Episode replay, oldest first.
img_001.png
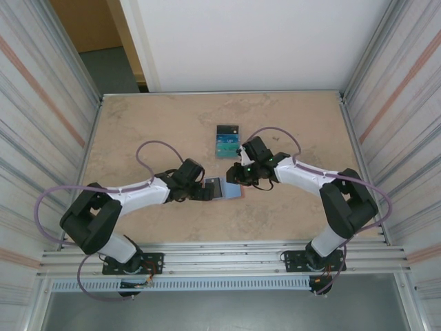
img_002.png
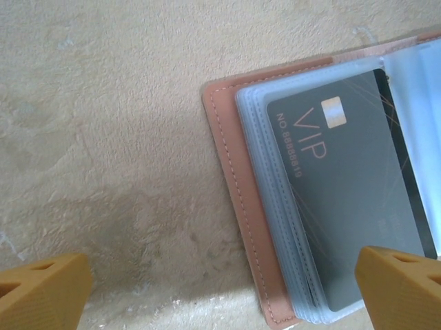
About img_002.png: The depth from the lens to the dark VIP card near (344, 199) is 4.2 inches.
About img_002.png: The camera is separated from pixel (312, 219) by 4.1 inches.
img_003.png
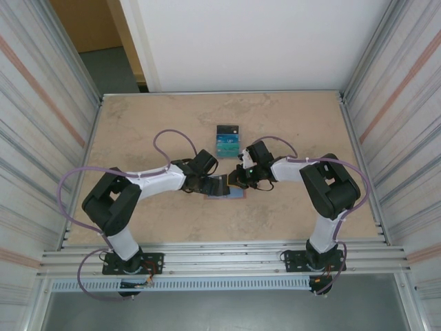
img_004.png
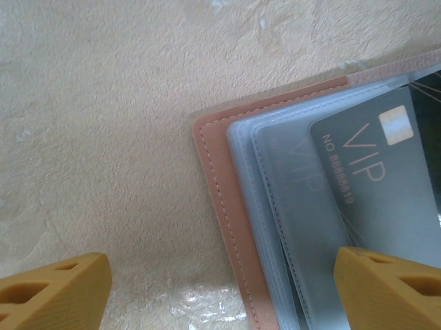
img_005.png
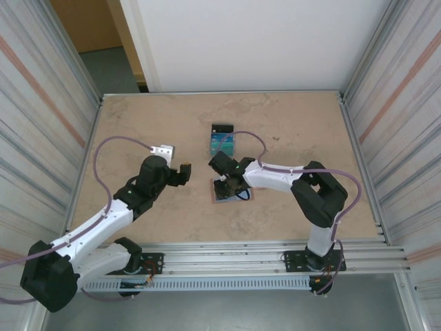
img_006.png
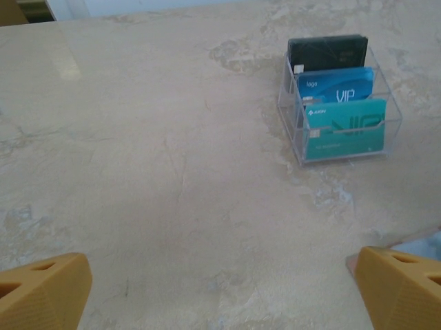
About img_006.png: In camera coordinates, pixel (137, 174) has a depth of 11.3 inches.
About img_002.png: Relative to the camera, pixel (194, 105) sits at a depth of 4.2 inches.
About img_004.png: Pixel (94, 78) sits 3.8 inches from the camera.
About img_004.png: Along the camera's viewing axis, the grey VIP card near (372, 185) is 3.6 inches out.
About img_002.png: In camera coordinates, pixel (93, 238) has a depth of 4.0 inches.
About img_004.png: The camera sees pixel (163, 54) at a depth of 3.8 inches.
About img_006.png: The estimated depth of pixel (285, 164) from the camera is 11.6 inches.
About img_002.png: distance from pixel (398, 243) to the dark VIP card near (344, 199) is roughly 1.3 inches
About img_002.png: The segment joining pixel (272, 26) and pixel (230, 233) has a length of 3.5 inches.
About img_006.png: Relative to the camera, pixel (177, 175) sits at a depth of 11.3 inches.
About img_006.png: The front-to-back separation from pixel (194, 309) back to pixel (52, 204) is 1.9 inches.
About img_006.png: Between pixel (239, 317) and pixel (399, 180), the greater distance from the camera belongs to pixel (399, 180).
